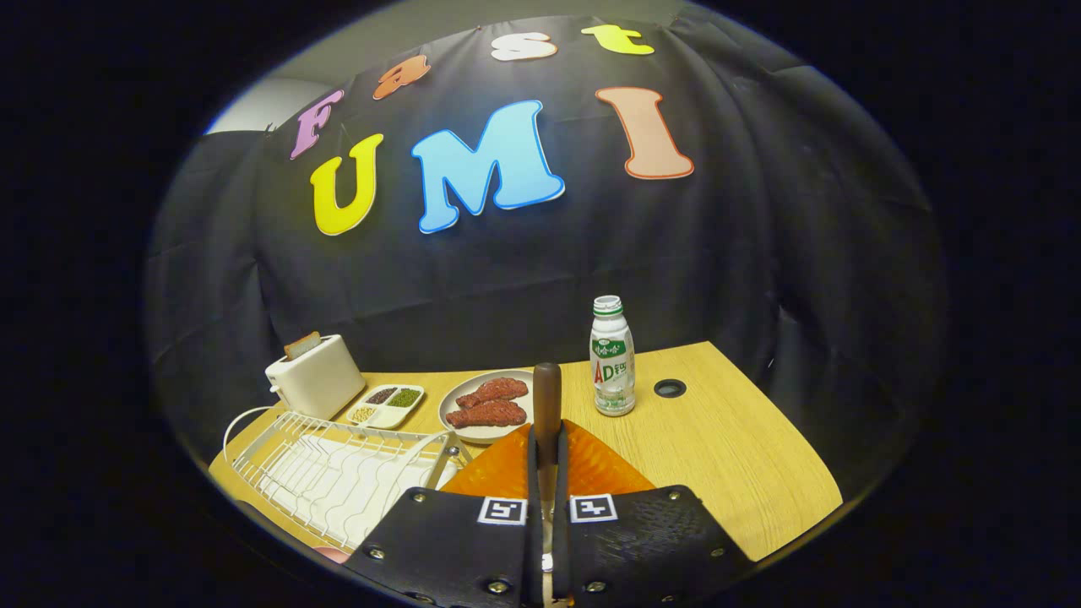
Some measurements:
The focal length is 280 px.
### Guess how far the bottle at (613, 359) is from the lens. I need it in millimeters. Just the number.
347

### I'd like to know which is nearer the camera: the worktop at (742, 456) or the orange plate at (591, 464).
orange plate

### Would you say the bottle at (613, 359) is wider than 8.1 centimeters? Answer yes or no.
No.

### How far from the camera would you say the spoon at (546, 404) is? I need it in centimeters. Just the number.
11.7

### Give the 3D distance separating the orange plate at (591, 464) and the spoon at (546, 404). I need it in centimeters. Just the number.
3.7

